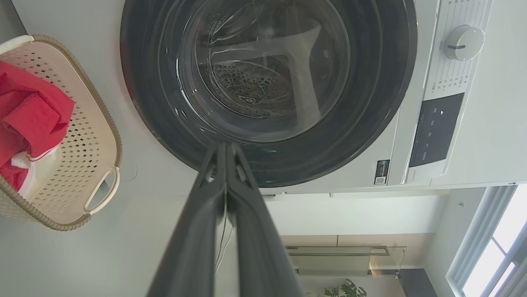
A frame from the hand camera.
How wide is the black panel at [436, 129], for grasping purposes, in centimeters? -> 6.4 centimeters
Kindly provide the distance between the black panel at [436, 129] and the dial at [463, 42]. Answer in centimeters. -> 15.0 centimeters
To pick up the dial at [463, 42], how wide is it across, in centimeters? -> 4.9 centimeters
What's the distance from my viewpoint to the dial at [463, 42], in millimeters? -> 353 millimeters
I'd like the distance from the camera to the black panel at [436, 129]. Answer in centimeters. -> 42.8 centimeters
